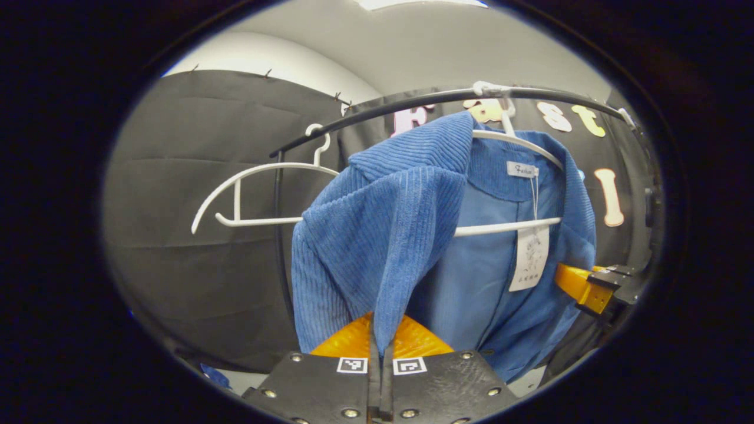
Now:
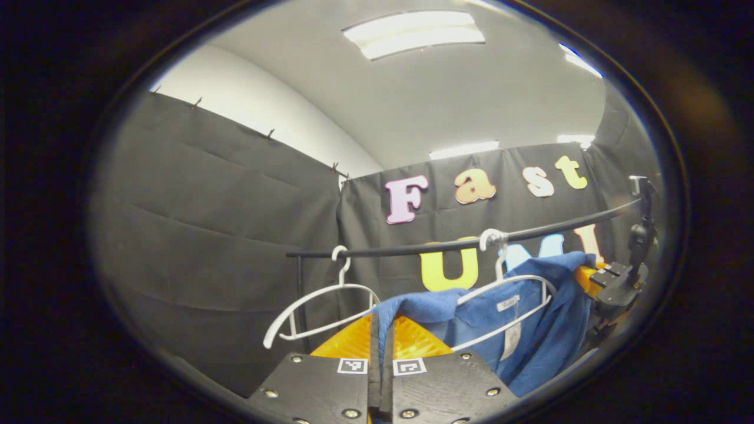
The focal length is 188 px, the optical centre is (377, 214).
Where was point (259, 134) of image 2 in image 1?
[256, 75]
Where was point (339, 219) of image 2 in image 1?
[340, 140]
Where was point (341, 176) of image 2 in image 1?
[344, 104]
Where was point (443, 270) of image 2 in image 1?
hidden
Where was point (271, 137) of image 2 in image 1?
[269, 76]
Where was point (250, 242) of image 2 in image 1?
[245, 167]
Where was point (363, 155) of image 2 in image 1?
[370, 90]
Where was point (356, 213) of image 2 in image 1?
[357, 136]
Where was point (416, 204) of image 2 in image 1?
[420, 122]
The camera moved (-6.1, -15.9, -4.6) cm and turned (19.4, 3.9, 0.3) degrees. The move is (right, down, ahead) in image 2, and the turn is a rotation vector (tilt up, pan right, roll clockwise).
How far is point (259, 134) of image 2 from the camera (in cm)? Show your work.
Same point in image 1: (256, 75)
Lens distortion: too large to triangulate
Depth by eye ≈ 94.3 cm
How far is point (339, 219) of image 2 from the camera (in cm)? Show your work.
Same point in image 1: (340, 140)
Lens distortion: too large to triangulate
Depth by eye ≈ 124.7 cm
